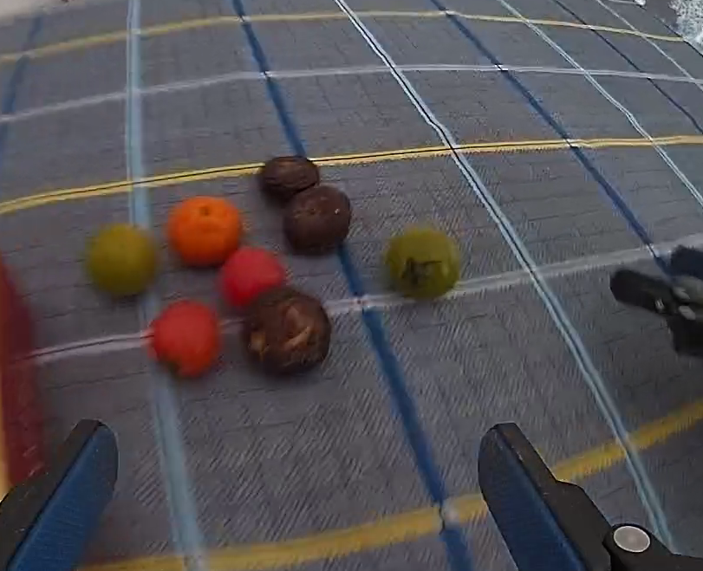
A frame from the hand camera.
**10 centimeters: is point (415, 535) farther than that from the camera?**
Yep

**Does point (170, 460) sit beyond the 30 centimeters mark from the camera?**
Nope

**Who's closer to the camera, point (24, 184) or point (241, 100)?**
Point (24, 184) is closest.

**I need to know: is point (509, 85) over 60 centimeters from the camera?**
Nope

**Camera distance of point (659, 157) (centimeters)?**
Its depth is about 38.9 centimeters.

